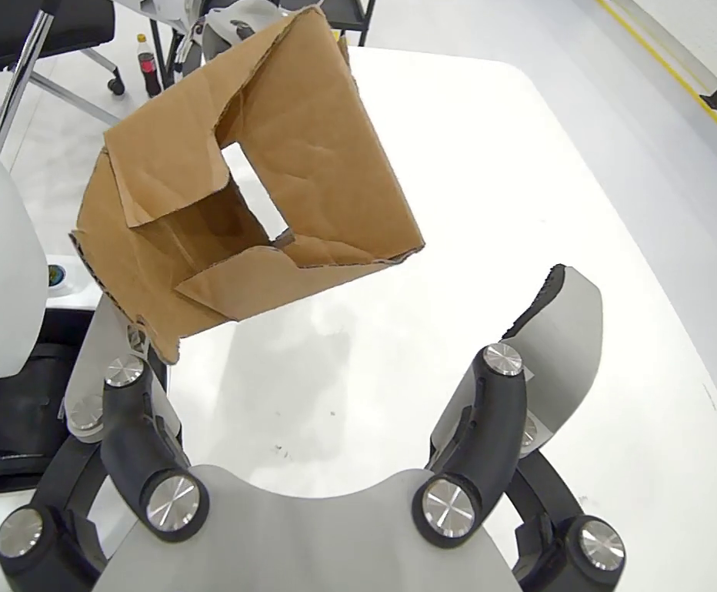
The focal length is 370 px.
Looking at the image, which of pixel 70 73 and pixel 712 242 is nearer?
pixel 70 73

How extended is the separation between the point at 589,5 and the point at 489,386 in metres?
3.82

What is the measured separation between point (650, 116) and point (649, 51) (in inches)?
37.00

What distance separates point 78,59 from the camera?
131.5 centimetres

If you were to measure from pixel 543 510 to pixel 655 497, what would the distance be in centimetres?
40.3

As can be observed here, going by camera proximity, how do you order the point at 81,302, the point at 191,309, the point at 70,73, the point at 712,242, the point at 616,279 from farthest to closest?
the point at 712,242
the point at 70,73
the point at 81,302
the point at 616,279
the point at 191,309

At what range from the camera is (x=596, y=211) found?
0.54 metres

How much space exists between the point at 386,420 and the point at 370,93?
48.0 centimetres

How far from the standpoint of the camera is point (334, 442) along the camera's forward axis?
330 mm

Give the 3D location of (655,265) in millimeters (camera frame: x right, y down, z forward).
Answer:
(1143, -105, 1486)

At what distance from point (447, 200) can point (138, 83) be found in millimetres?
1482

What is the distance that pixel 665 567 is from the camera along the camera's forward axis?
34.7 cm

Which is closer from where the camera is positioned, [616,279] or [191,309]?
[191,309]

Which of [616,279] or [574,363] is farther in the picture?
[616,279]

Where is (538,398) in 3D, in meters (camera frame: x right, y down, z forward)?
(0.039, 0.024, 0.088)

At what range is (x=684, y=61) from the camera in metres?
2.43

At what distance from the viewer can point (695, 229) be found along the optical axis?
5.396ft

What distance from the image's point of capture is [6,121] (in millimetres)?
903

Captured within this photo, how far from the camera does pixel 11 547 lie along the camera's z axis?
63 mm

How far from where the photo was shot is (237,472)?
302 millimetres

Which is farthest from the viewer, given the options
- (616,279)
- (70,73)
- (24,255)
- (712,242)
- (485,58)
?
(485,58)

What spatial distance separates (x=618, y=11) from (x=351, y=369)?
3.79 meters

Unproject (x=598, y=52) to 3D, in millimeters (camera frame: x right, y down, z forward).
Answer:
(1542, -1536, 2275)
